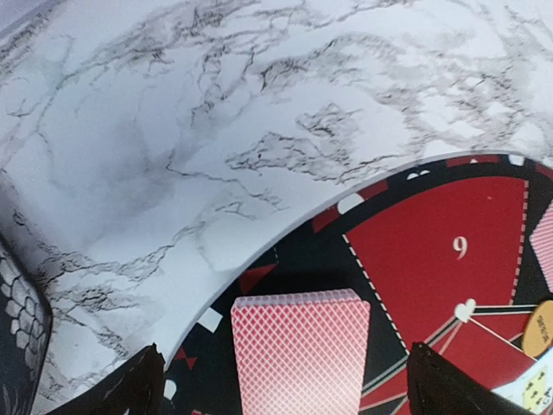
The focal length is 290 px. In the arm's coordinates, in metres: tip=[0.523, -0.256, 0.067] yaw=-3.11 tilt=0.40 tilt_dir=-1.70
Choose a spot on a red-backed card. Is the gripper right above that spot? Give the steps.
Red-backed card: at (300, 343)
Where the gripper would land: (279, 322)
Offset right in the picture: about 0.011 m
Offset up in the picture: about -0.012 m
Picture right, in the arm's axes = (cos(yaw), sin(yaw)) = (cos(-3.11), sin(-3.11)) = (-1.000, -0.032)
Picture up, in the arm's axes = (-sin(yaw), cos(yaw)) = (0.032, -1.000)
Move = offset right * picture right + offset up * picture up = 0.011 * (-1.000, -0.032) + (-0.012) * (0.032, -1.000) = (-0.011, 0.012) m
Target = tip + move = (0.523, -0.256) + (-0.011, 0.012) = (0.512, -0.244) m
Distance to move = sqrt((-0.011)^2 + 0.012^2) = 0.016 m
Lined up (within 0.02 m)? 0.016 < 0.02, so yes
